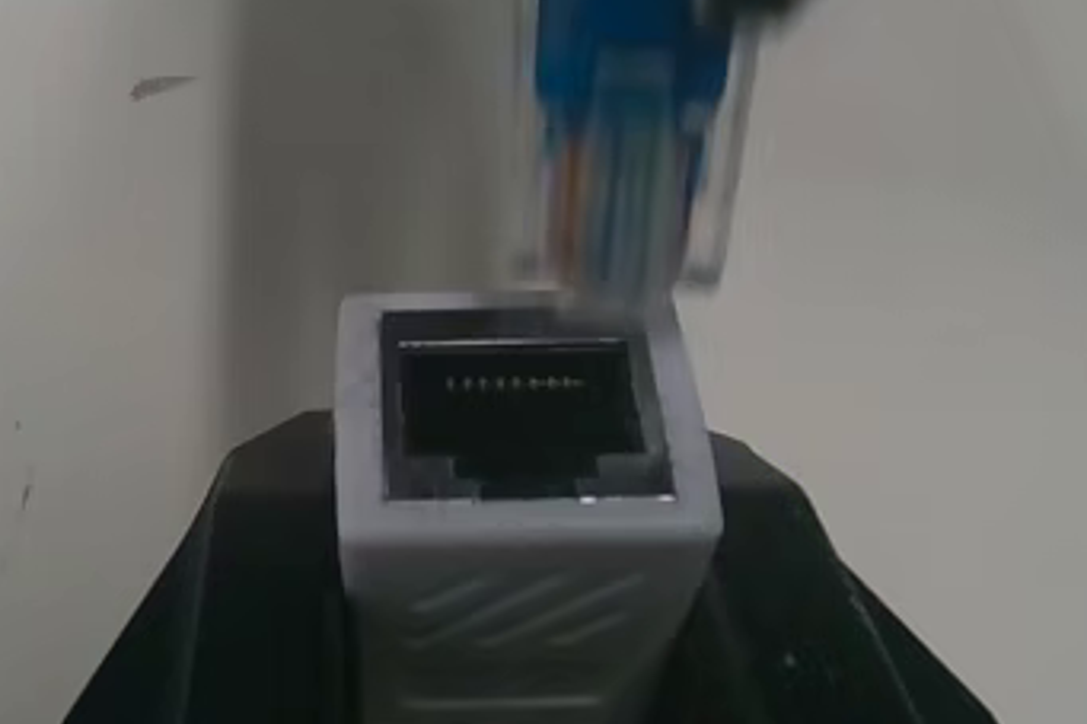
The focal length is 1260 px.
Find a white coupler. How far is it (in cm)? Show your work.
Location: (524, 524)
Edge pixels: (339, 543), (715, 543)
Span in pixels = 715 - 339 = 376 px
Real span: about 2.0 cm
Distance from the camera = focal length * real span / span in pixels = 1260 * 2.0 / 376 = 6.7 cm
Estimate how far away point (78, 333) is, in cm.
11.6
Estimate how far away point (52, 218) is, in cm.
12.5
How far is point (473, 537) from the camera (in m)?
0.07
